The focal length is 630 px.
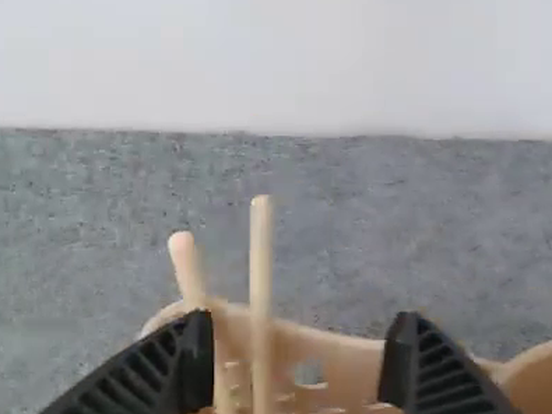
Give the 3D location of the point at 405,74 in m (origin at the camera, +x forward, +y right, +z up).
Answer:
(0.376, 0.077, 0.078)

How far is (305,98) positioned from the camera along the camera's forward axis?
1.276 feet

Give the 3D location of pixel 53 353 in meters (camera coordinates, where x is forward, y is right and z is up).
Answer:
(0.308, -0.109, -0.072)

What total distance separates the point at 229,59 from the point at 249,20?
0.096 ft

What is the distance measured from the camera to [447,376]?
101mm

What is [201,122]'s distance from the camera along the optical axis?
0.405 m

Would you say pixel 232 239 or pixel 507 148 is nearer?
pixel 232 239

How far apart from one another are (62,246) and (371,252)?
0.170m

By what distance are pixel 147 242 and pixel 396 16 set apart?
0.605 feet

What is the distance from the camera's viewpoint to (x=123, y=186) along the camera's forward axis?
370 mm

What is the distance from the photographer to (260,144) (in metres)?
0.396

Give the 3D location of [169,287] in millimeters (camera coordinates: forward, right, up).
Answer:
(332, -56, -43)

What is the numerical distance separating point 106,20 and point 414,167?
0.200 metres

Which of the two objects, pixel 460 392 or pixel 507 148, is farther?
pixel 507 148

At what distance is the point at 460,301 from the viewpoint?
0.337 meters

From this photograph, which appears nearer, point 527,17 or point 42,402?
point 42,402

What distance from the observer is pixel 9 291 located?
0.326 m

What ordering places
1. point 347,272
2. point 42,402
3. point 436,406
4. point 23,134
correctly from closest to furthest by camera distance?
point 436,406 → point 42,402 → point 347,272 → point 23,134

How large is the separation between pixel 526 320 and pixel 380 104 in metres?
0.152

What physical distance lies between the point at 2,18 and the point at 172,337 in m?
0.299

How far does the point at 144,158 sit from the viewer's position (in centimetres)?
38.3

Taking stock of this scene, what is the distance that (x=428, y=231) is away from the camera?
14.26 inches

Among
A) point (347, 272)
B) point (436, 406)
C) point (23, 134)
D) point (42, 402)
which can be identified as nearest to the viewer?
point (436, 406)
